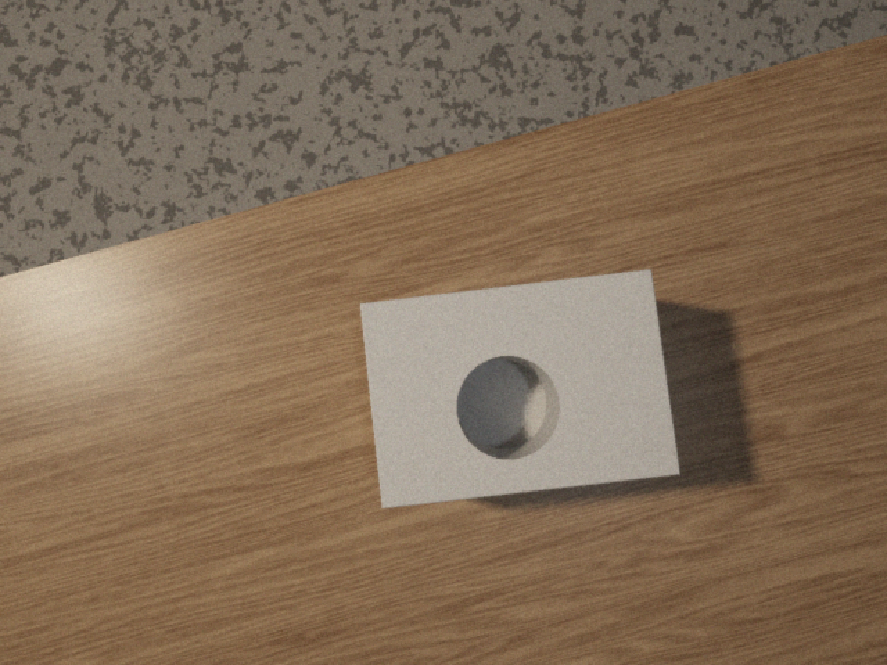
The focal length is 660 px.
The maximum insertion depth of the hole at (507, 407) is 4.2 cm.
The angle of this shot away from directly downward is 4 degrees.
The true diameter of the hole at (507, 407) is 4.3 cm.
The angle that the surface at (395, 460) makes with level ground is 0 degrees.
